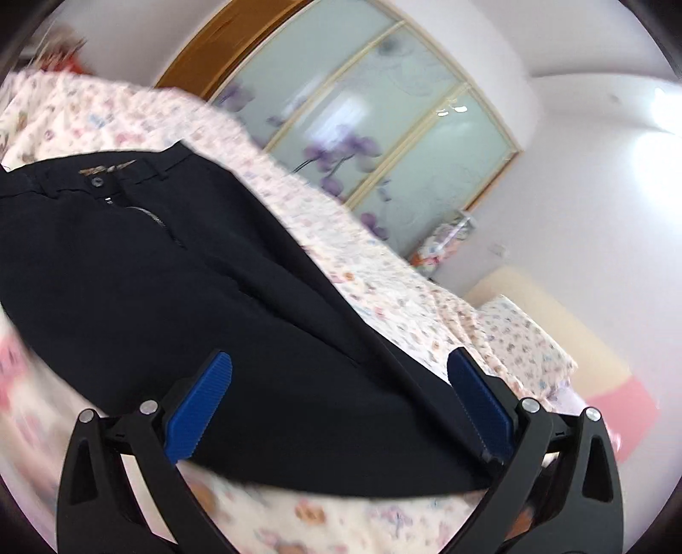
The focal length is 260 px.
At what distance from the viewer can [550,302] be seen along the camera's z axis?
1.15 metres

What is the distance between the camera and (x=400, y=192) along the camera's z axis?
2219 mm

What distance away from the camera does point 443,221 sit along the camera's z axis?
7.514 feet

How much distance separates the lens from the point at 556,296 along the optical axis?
116.9cm

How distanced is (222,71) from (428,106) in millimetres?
1833

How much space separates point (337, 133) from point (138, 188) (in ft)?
6.69

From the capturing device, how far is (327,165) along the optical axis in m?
2.06

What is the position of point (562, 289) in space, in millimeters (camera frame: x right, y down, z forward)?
(1334, 65, 1151)

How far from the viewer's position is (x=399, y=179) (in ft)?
7.10

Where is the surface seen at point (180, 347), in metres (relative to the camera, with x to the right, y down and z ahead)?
(-0.110, 0.047, 0.151)

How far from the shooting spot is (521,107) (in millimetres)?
1859

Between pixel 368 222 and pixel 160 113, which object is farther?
pixel 368 222

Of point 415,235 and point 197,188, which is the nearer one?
point 197,188

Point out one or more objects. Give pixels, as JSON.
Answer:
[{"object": "floral bedsheet", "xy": [384, 273]}]

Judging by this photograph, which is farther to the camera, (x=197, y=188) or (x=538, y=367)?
(x=538, y=367)

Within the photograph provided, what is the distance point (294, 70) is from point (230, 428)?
7.850ft

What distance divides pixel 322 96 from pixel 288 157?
1.988 feet

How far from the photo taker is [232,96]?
66.27 inches
